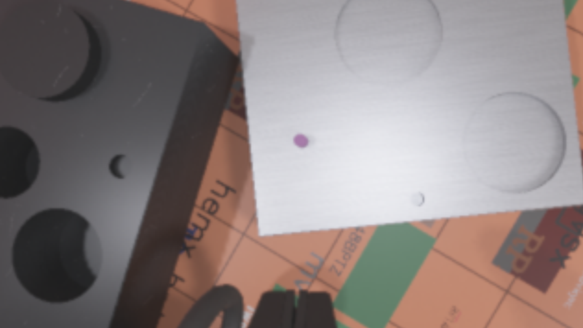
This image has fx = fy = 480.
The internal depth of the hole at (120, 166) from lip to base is 0.4 centimetres.
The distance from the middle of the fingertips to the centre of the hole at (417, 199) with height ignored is 4.4 centimetres.
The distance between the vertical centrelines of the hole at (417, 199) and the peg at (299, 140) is 6.1 centimetres.
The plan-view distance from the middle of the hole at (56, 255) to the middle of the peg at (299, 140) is 11.3 centimetres.
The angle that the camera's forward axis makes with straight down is 11°.
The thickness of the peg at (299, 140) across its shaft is 0.6 centimetres.
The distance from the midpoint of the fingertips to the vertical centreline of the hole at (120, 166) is 9.7 centimetres.
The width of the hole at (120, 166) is 1.0 centimetres.
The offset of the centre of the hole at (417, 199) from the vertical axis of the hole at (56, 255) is 15.6 centimetres.
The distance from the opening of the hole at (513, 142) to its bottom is 0.4 centimetres.
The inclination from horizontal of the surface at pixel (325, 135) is 0°.
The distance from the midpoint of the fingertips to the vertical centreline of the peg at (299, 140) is 5.4 centimetres.
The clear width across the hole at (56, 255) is 4.1 centimetres.
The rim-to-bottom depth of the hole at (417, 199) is 0.9 centimetres.
